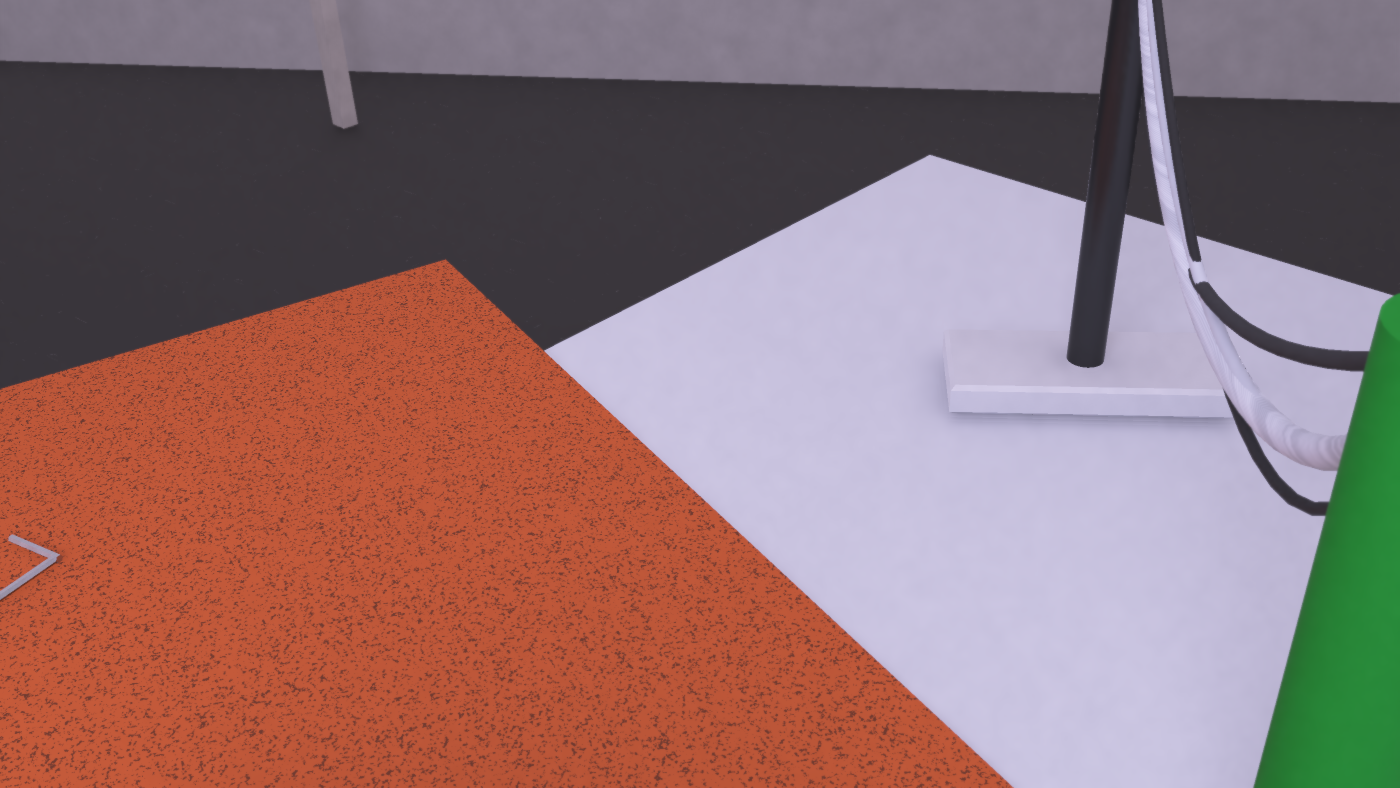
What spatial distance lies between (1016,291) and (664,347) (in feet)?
0.61

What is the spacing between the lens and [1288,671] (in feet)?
0.96

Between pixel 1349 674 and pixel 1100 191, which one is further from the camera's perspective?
pixel 1100 191

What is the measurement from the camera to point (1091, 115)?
8.280ft

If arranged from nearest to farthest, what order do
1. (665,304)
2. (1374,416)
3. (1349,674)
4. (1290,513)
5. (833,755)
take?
(1374,416) < (1349,674) < (833,755) < (1290,513) < (665,304)

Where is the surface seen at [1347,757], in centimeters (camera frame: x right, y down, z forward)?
(13.5, 7.6, 28.3)

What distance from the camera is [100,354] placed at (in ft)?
6.26

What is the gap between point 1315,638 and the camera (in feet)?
0.91

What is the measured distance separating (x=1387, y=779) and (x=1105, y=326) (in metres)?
0.33

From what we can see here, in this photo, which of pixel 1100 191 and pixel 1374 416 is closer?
pixel 1374 416

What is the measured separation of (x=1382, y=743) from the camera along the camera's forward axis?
10.97 inches

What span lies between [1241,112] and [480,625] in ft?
7.74

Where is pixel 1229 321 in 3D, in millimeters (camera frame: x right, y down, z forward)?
(149, -20, 384)

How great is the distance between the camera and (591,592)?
1.684ft

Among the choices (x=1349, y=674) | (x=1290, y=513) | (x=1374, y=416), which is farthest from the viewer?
(x=1290, y=513)

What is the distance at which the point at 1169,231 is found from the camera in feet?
1.47

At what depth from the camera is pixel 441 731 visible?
1.498 feet

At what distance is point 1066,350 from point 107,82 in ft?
9.00

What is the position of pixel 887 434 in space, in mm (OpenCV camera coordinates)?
(82, 18, 597)

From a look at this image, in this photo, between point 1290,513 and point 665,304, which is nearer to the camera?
point 1290,513

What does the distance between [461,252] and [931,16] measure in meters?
1.06

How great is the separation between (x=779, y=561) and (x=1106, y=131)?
0.22 m

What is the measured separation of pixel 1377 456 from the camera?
0.823 feet
